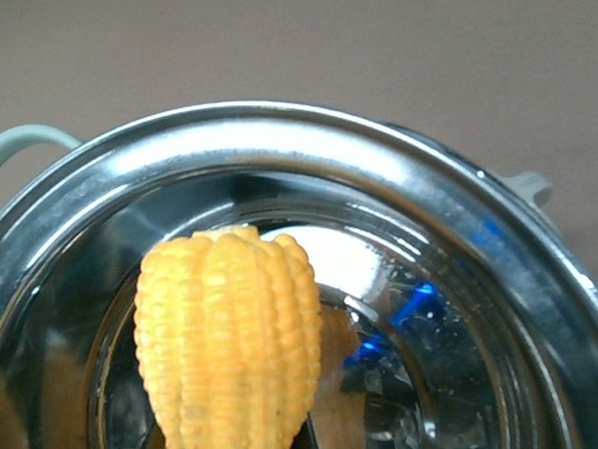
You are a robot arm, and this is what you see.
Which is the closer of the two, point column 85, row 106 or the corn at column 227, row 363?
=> the corn at column 227, row 363
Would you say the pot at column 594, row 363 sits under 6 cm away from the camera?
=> no
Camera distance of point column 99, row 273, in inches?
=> 8 in
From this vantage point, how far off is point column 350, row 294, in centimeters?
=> 23 cm
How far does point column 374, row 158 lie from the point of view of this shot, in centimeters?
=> 16 cm
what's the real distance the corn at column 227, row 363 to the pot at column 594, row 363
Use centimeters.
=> 9 cm
